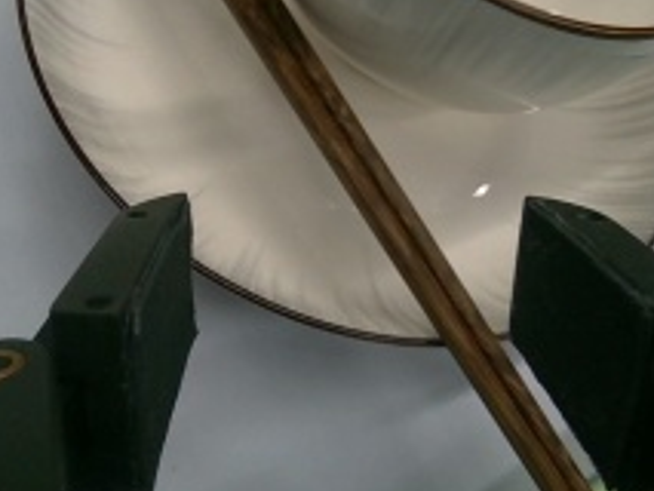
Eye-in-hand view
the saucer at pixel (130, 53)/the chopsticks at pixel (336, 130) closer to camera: the chopsticks
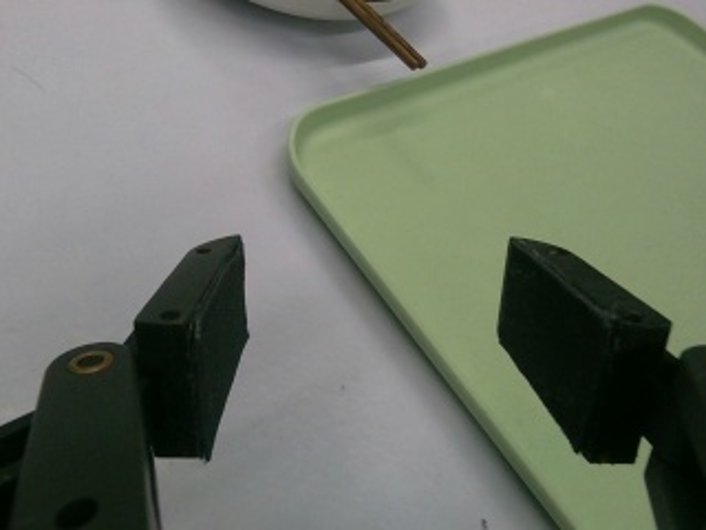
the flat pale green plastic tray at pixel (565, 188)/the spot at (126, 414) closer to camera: the spot at (126, 414)
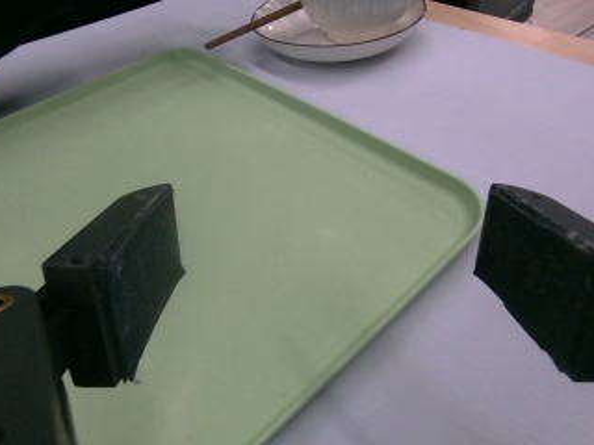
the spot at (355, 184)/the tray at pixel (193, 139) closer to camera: the spot at (355, 184)
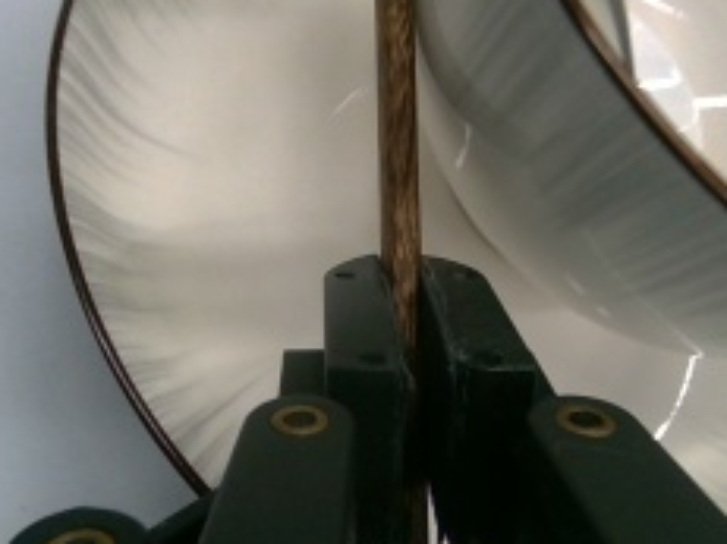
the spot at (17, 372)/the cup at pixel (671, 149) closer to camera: the cup at pixel (671, 149)
